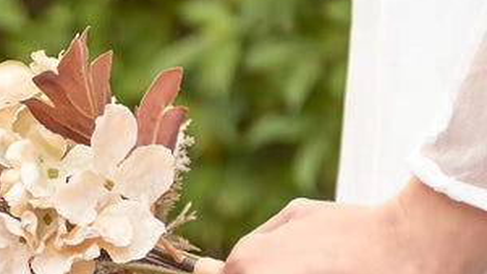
Q1. To pick up the beige flower at (x=115, y=188), how wide is it across in centimeters?
A1. 5.0

Q2. Give me the longest visible dimension of the beige flower at (x=115, y=188). Give it in centimeters.
A2. 7.2

